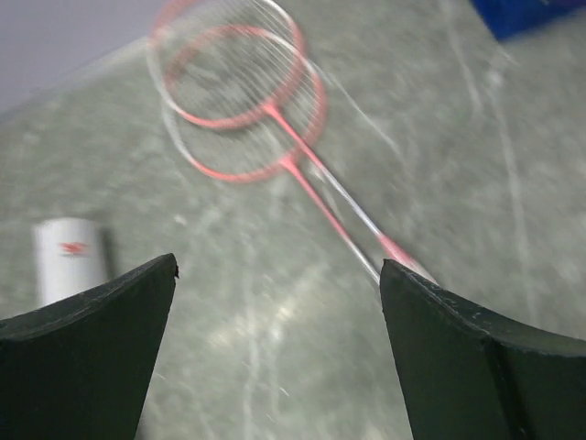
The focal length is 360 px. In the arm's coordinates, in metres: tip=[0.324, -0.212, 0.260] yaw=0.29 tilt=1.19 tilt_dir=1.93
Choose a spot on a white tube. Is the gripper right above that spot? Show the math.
White tube: pixel (68, 243)
Spot straight below the gripper: (327, 307)
Gap right in the image ≈ -0.310 m
Gap up in the image ≈ 0.073 m
Image right, in the arm's axes = (cos(yaw), sin(yaw)) = (cos(0.29), sin(0.29)) = (0.958, 0.286)
Image up, in the arm's axes = (-sin(yaw), cos(yaw)) = (-0.286, 0.958)
Move = gap right · image right + gap up · image up = -0.310 · (0.958, 0.286) + 0.073 · (-0.286, 0.958) = (-0.318, -0.019) m
New position = tip + move = (0.324, -0.212) + (-0.318, -0.019) = (0.006, -0.231) m
Distance to move = √((-0.318)² + (-0.019)²) = 0.319 m
Lined up (within 0.02 m)? 0.319 ≥ 0.02, so no
